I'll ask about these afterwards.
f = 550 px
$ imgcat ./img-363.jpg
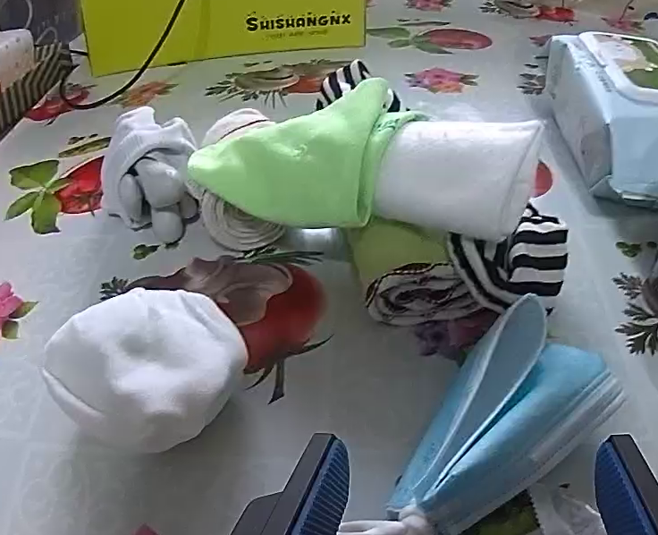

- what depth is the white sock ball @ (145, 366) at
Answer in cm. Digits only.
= 16.1
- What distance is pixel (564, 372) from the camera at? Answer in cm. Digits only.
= 16.4
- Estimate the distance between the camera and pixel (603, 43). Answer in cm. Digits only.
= 29.5
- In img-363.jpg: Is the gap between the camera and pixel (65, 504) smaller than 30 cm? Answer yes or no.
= yes
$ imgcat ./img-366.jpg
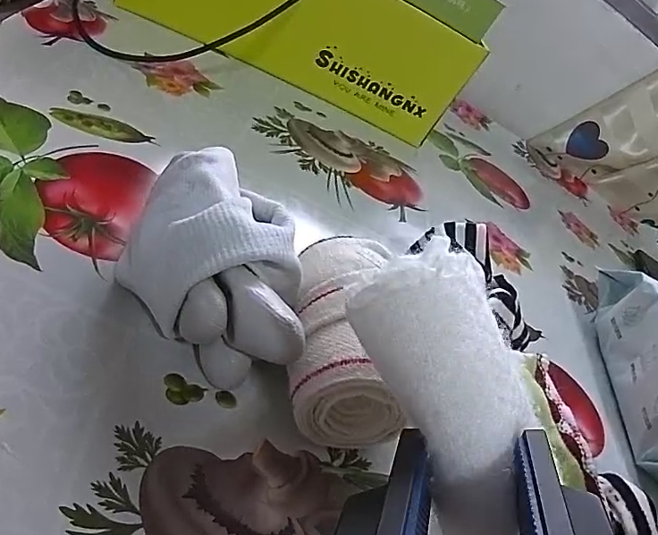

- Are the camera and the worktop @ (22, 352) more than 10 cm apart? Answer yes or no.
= yes
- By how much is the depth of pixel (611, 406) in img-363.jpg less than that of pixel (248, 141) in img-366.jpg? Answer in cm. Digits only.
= 15.0
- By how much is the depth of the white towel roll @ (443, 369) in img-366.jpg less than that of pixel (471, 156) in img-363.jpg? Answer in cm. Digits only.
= 7.9
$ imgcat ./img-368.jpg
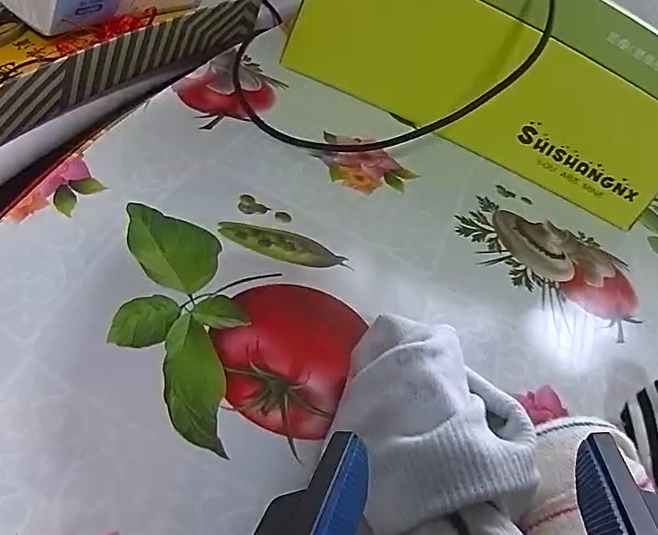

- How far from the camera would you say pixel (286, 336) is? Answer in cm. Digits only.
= 20.6
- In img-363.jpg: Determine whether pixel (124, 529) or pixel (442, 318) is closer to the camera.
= pixel (124, 529)
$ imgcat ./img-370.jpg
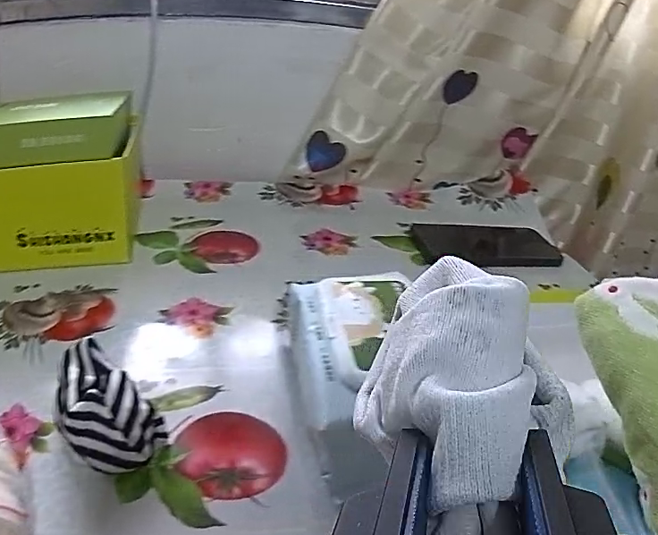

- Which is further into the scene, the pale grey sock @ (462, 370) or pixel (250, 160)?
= pixel (250, 160)
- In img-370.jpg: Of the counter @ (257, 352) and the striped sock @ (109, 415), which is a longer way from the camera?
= counter
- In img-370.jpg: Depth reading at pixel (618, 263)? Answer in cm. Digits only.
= 76.8
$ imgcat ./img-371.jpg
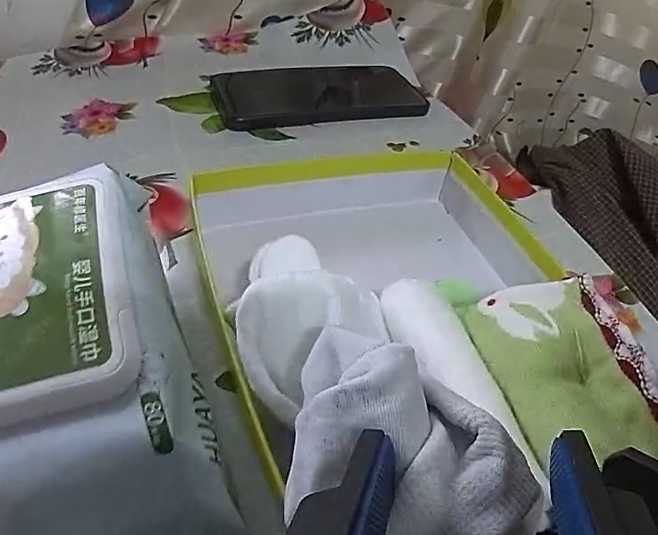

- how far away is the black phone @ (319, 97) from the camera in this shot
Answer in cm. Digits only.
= 39.9
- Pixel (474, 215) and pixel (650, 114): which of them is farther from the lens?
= pixel (650, 114)
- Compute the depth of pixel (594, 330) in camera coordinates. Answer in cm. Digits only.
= 17.4
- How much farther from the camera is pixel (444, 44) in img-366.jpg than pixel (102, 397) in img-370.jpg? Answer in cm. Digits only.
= 9.7
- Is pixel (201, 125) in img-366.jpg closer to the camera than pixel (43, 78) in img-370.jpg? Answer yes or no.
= yes
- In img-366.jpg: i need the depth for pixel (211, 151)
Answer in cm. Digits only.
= 19.5
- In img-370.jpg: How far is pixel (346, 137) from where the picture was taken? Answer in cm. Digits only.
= 61.7
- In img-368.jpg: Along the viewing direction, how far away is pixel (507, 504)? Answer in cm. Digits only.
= 13.3
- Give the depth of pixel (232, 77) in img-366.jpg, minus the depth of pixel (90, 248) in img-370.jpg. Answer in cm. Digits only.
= -10.0
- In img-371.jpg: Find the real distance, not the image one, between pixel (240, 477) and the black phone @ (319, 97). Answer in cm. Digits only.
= 29.1
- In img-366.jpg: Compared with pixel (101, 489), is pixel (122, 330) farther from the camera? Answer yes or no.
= yes
